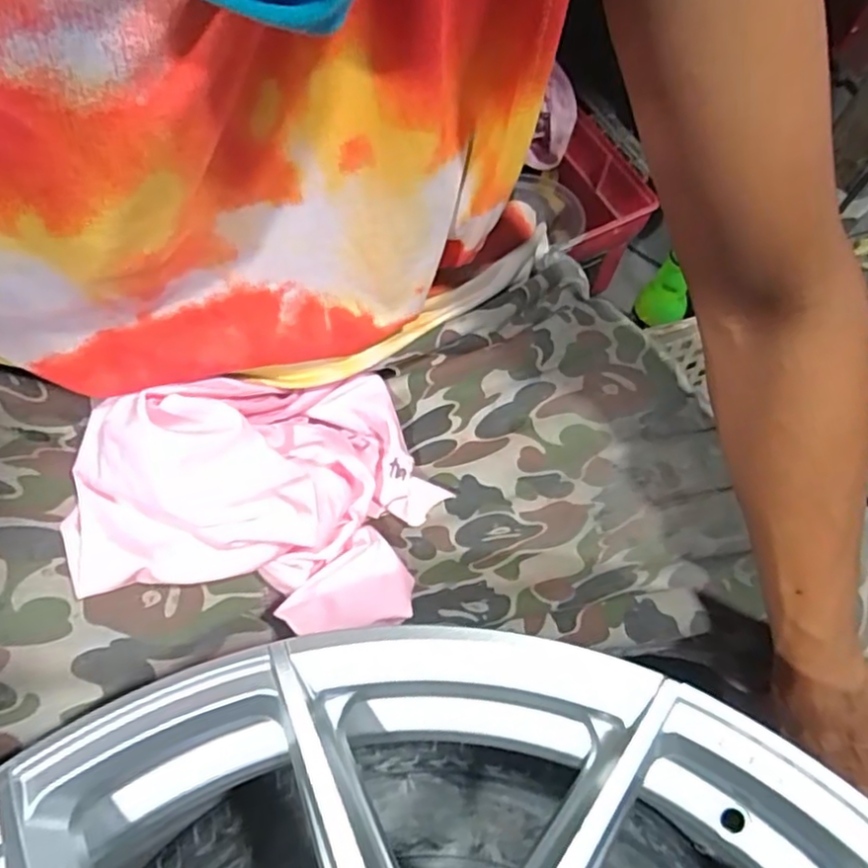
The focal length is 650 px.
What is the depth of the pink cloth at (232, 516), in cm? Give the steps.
Edge pixels: (73, 508), (450, 496)
Real size ≈ 20.5 cm
Size in pixels = √((450 - 73)² + (508 - 496)²) = 377 px
Distance from the camera = focal length × real size / size in pixels = 650 × 20.5 / 377 = 35.3 cm
